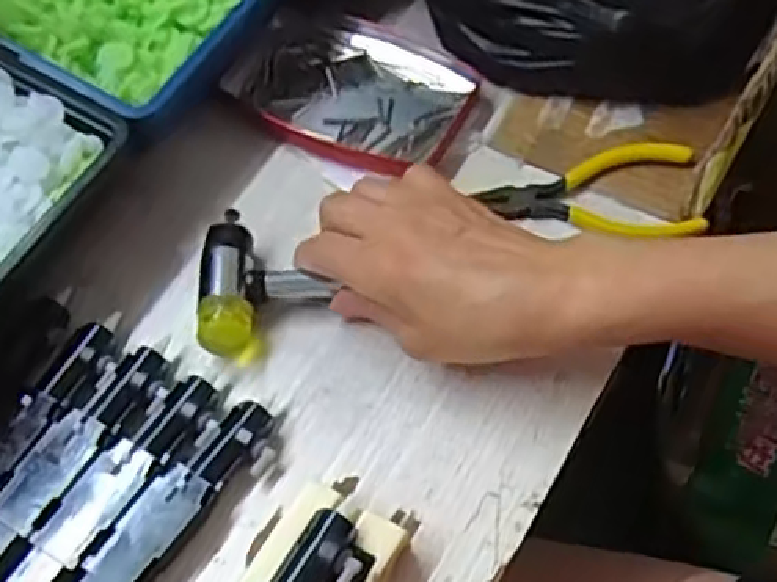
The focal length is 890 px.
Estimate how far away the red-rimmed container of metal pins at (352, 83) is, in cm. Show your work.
Endpoints: (253, 47), (455, 140)
Actual size: about 11.5 cm
Size in pixels = sqrt((455 - 253)^2 + (140 - 47)^2) = 222 px
Depth = focal length * actual size / size in pixels = 890 * 11.5 / 222 = 46.1 cm
